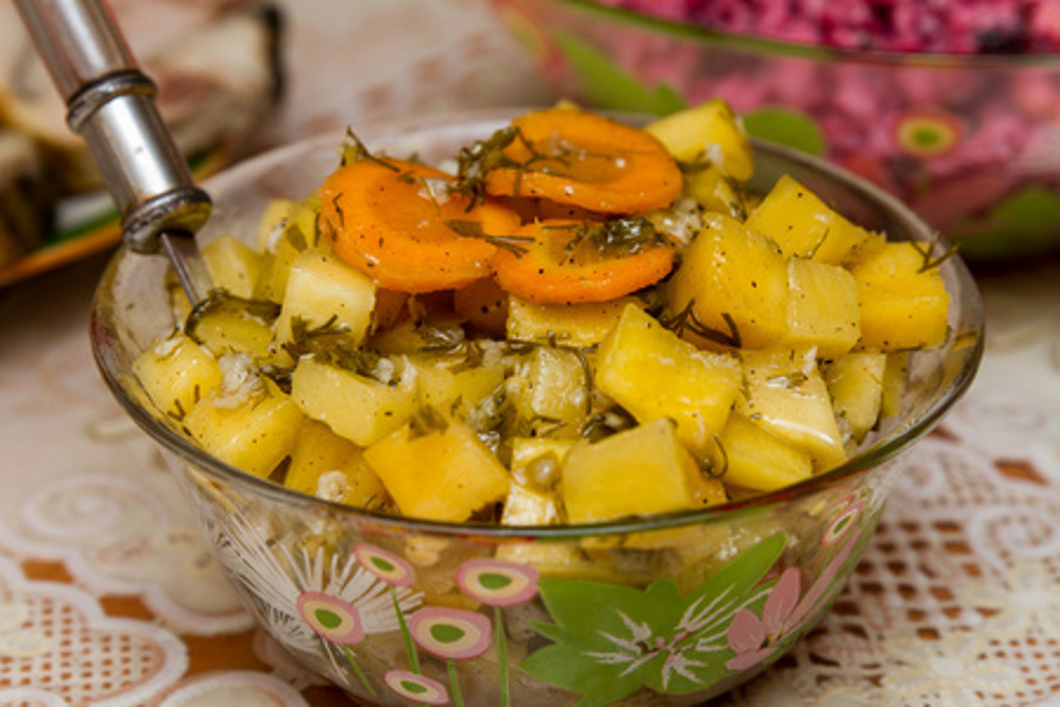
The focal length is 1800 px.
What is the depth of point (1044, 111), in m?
0.400
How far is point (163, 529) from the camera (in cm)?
36.8
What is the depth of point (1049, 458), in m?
0.386
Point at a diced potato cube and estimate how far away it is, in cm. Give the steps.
Position in the image: (667, 378)
Opposite edges: (606, 338), (726, 418)
Size in pixels = √((726 - 606)² + (418 - 338)²) = 144 px
Real size ≈ 2.3 cm
Depth = focal length × real size / size in pixels = 1800 × 2.3 / 144 = 28.8 cm
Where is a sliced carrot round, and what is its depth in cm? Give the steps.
Position in the image: (408, 225)
Opposite edges: (321, 199), (495, 250)
Size in pixels = √((495 - 321)² + (250 - 199)²) = 181 px
Real size ≈ 3.1 cm
Depth = focal length × real size / size in pixels = 1800 × 3.1 / 181 = 30.8 cm
